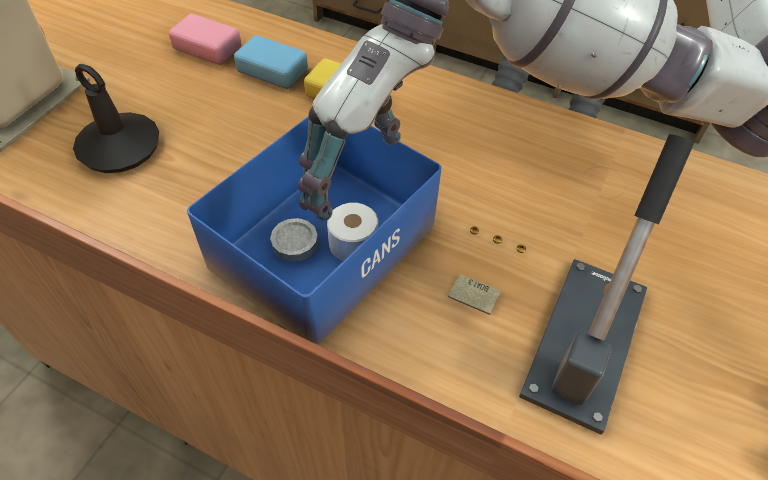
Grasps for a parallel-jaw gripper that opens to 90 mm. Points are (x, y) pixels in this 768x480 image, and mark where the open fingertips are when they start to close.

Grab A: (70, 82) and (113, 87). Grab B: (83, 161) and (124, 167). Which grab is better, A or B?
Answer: A

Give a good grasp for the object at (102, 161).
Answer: [[79, 90], [112, 80]]

